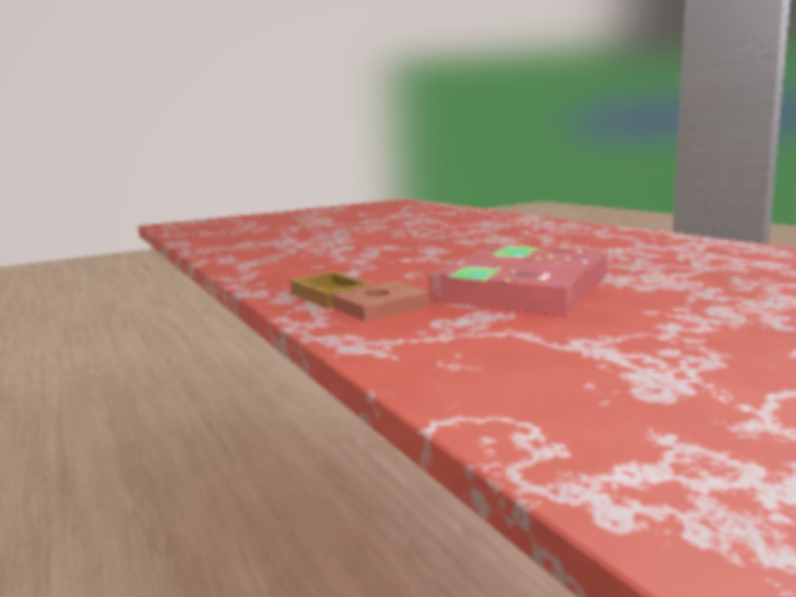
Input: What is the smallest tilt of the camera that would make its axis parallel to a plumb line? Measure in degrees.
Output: 75 deg
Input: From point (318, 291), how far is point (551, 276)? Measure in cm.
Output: 26.2 centimetres
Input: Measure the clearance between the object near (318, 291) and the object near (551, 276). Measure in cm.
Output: 6.8 centimetres
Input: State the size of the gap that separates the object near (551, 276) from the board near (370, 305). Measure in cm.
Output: 1.4 centimetres
